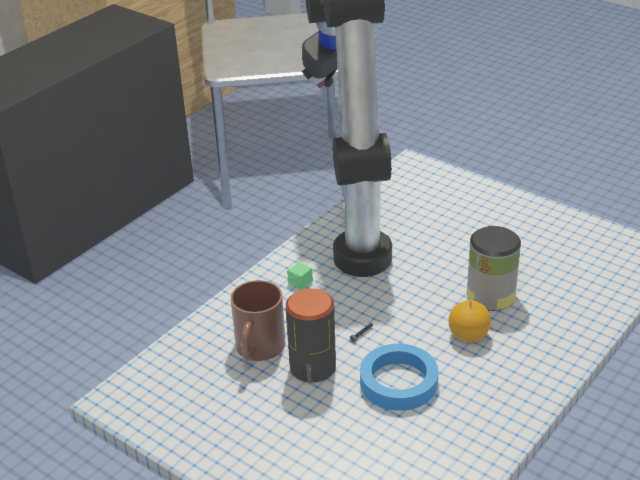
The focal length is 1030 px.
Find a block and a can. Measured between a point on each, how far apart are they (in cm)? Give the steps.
Block: at (300, 275), depth ≈ 159.2 cm
Can: at (311, 335), depth ≈ 138.4 cm
Offset across the image ≈ 7.6 cm
Depth offset = 159.2 − 138.4 = 20.8 cm
Straight-line distance = √(offset across the image² + depth offset²) = √(7.6² + 20.8²) = 22.1 cm
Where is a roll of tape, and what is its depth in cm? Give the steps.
Position in the image: (399, 395)
Edges: (360, 377), (437, 377)
Size in pixels = 437 − 360 = 77 px
True size ≈ 10.5 cm
Distance from the camera = focal length × true size / size in pixels = 1030 × 10.5 / 77 = 140.5 cm
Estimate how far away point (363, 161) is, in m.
1.51
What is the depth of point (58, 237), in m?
2.99
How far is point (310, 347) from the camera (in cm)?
139.7
